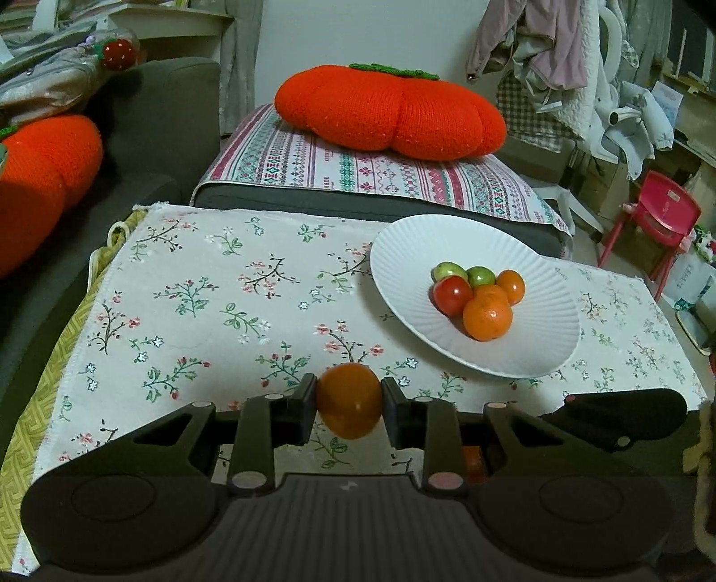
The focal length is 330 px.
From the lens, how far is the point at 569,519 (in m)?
0.041

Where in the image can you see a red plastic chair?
(658, 215)

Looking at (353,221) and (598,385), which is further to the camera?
(353,221)

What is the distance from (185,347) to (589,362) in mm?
392

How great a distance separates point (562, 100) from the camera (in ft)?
2.625

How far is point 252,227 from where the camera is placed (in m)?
0.336

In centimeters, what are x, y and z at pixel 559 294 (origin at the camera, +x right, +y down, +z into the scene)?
(22.0, -1.3, 29.9)

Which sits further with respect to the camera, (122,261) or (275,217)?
(275,217)

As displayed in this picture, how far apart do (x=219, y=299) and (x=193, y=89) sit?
370 mm

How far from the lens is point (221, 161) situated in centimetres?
39.4

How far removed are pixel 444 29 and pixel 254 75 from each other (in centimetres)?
109.0

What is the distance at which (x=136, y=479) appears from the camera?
52mm

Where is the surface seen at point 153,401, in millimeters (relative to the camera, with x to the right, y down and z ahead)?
(-138, 67, 202)

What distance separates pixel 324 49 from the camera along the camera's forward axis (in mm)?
1419

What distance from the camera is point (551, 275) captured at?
1.041ft

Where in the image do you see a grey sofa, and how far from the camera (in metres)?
[148,117], 0.355 metres

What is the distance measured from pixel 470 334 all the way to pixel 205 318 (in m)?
0.222

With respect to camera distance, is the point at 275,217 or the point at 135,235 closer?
the point at 135,235

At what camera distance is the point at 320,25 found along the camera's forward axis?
4.313ft

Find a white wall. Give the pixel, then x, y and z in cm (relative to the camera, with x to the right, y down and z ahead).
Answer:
(358, 32), at (5.2, -146.9, 134.1)
